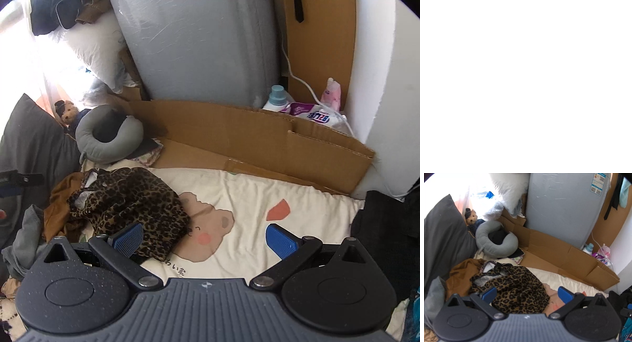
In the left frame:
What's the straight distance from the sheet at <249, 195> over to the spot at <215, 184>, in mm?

It's about 123 mm.

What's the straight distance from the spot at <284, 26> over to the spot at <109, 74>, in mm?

It's about 690 mm.

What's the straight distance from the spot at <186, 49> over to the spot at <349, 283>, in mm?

It's about 627 mm.

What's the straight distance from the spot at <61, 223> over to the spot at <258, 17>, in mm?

It's about 919 mm.

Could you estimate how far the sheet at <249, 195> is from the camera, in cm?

I'd say 59.3 cm.

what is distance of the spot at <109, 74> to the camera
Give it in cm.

59.1 cm, roughly.

